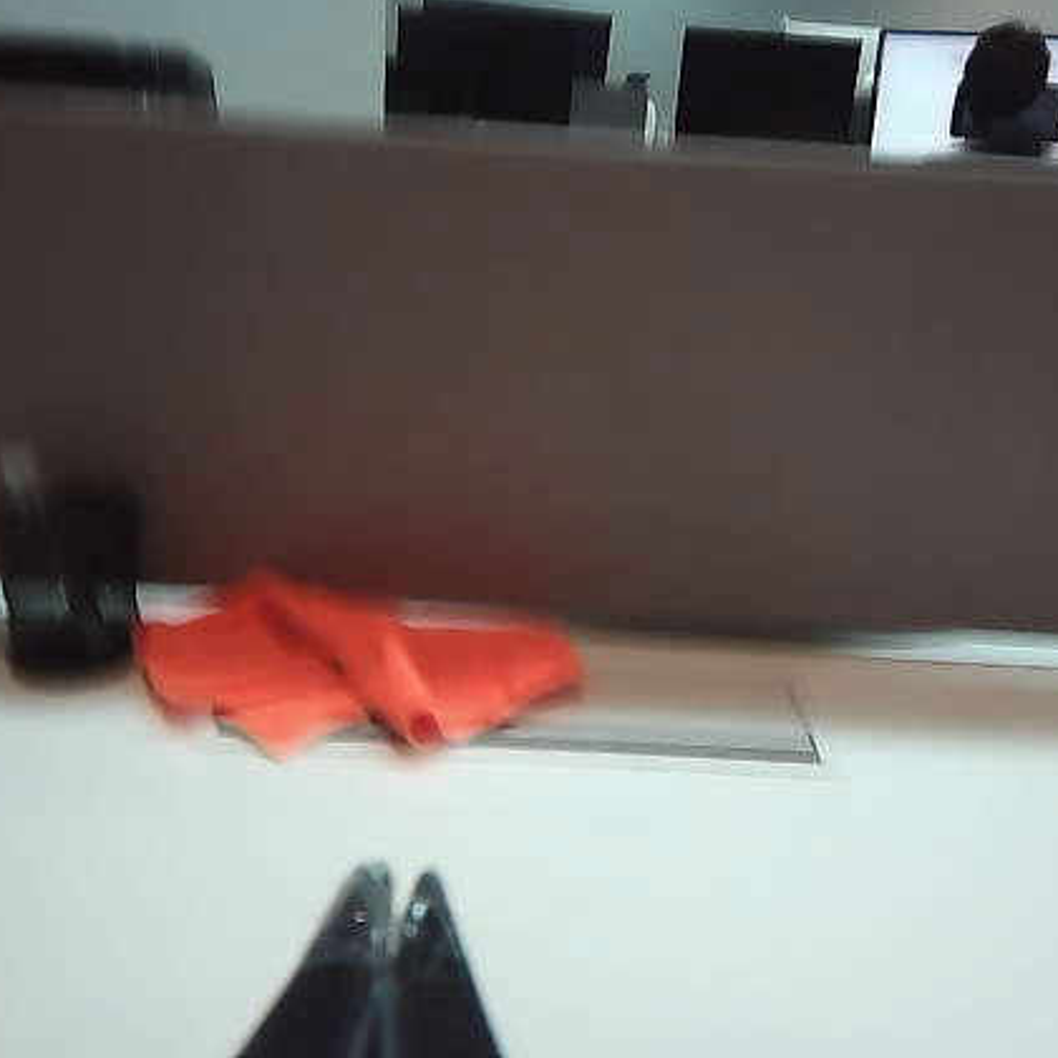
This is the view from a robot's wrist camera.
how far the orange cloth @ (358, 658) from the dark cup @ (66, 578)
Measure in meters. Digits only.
0.195
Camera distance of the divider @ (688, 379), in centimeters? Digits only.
75.2
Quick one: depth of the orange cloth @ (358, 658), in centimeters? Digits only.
73.2
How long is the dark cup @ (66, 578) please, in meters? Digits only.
0.125
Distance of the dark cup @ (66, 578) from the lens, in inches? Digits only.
29.0
